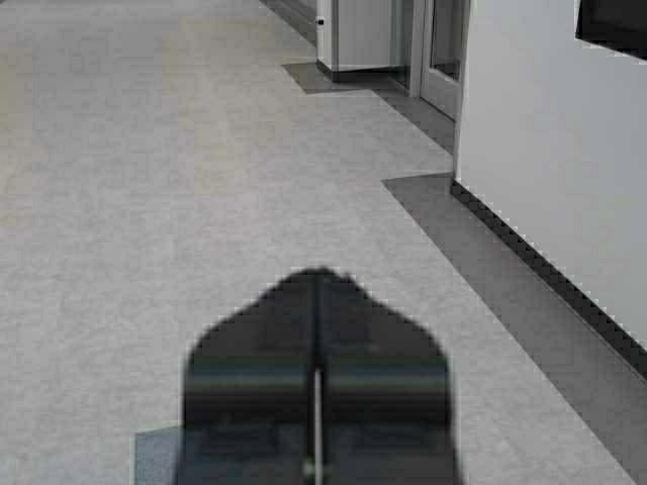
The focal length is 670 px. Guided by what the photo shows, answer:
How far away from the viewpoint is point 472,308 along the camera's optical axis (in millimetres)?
2286

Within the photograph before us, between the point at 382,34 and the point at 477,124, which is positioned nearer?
the point at 477,124

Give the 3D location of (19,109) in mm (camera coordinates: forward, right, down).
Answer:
(4697, -2125, -1062)

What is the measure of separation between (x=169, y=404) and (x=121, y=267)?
88.6 cm

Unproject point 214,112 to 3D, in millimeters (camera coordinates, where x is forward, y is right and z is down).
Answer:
(4454, -721, -987)

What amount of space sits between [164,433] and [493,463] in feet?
2.84

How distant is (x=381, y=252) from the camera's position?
8.729 ft

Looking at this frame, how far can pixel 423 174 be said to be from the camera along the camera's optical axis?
3389 millimetres

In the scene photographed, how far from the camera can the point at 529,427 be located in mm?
1781

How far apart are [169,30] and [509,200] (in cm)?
568.3

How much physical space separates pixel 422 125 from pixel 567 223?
6.495 ft

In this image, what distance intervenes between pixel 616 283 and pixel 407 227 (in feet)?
3.24

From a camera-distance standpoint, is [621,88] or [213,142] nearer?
[621,88]

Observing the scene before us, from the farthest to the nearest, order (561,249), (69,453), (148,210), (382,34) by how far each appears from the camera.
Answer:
(382,34)
(148,210)
(561,249)
(69,453)

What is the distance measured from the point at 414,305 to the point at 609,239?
0.66 metres

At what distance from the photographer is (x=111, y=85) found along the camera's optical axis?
5220 millimetres

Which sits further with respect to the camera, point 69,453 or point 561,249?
point 561,249

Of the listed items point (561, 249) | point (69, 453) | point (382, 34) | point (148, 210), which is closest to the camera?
point (69, 453)

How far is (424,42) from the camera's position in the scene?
14.668 feet

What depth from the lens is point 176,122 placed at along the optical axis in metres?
4.28

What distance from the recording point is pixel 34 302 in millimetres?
2415

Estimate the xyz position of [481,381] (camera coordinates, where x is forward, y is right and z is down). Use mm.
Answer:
(1950, 460, 351)

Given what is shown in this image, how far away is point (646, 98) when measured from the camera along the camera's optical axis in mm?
1843
